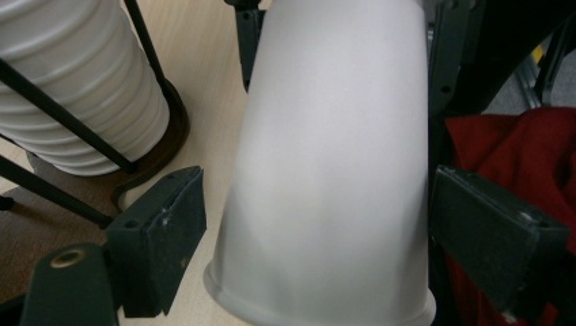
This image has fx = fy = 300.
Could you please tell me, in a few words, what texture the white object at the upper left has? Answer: Horizontal raised ridges
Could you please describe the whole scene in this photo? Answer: A smooth white object that flares out to a rim sits between dark gripper jaws above a light wood-look surface. To the left is a white ridged object in a dark wire frame. Red fabric lies on the right.
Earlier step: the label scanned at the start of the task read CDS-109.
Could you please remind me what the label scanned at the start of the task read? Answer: CDS-109
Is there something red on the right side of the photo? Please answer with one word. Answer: Yes
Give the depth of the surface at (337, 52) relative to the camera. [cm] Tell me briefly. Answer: Looks like 7.7 centimeters.
